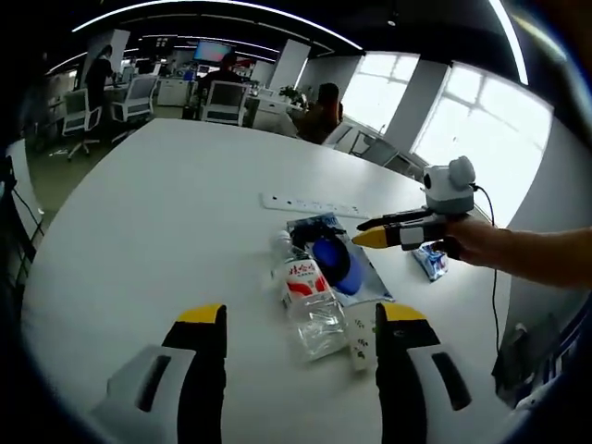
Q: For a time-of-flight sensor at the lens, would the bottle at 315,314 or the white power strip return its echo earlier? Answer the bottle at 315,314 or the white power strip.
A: the bottle
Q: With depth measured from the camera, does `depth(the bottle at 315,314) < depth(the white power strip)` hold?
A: yes
